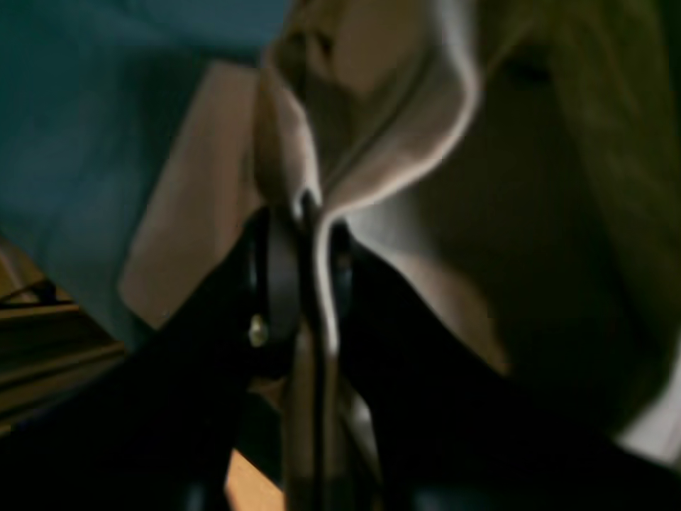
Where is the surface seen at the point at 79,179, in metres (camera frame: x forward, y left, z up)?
(0.220, 0.157, 0.045)

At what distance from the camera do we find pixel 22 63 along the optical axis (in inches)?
9.18

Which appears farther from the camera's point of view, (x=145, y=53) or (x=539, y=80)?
(x=145, y=53)

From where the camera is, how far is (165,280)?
19.1cm

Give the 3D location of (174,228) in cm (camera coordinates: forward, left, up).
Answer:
(19.2, 8.5, 1.4)

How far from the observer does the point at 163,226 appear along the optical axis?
19.3 centimetres

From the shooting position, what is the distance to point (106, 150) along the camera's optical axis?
217 mm

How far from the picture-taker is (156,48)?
21.3 centimetres

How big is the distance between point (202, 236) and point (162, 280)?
3.2 centimetres

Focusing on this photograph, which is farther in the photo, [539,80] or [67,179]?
[67,179]

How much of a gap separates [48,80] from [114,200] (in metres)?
0.096

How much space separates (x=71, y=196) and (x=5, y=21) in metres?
0.137

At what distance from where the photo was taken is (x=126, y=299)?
0.642 ft

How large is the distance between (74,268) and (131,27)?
147 millimetres

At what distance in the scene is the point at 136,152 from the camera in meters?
0.212

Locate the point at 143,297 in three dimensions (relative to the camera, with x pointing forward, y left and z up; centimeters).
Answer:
(19.4, 10.2, -2.2)

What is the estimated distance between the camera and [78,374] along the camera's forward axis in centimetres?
27.9

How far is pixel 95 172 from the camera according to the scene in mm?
218

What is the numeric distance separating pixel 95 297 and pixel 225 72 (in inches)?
5.69
